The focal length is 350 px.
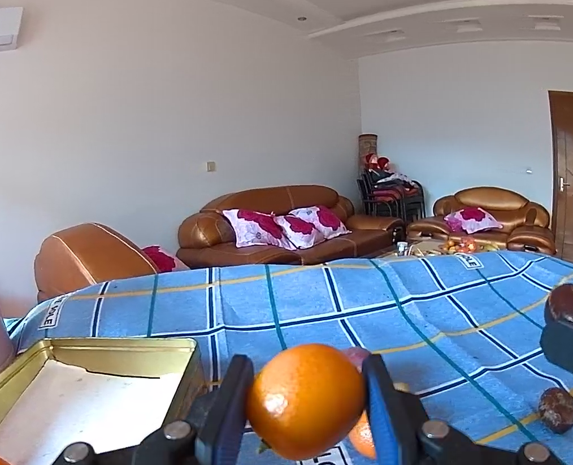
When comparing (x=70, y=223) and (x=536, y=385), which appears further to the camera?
(x=70, y=223)

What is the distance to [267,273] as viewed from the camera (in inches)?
17.81

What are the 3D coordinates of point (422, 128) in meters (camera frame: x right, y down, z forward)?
(1.706, -1.379, 4.057)

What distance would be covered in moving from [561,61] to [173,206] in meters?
4.55

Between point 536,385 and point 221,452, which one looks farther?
point 536,385

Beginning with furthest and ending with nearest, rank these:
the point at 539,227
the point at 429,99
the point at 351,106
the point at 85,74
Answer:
the point at 351,106 > the point at 429,99 > the point at 539,227 > the point at 85,74

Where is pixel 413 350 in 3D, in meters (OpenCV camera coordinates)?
(0.134, 0.122, 0.332)

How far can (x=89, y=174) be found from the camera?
218.3cm

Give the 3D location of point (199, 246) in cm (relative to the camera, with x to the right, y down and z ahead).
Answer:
(-65.7, 10.0, 256.2)

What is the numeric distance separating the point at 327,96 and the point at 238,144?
156.5 centimetres

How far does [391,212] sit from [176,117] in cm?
256.3

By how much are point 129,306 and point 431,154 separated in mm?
4290

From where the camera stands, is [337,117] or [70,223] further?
[337,117]

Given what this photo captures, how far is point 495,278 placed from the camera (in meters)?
0.44

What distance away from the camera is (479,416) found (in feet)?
0.70

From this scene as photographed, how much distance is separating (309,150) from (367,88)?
59.62 inches

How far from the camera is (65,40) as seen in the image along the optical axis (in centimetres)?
186.0

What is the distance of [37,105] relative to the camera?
1.81m

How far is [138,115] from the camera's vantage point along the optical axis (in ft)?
7.95

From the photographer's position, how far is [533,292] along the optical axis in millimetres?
397

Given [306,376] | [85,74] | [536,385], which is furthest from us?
[85,74]

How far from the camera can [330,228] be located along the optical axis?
306.8 cm

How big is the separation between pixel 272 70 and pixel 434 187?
2.39m
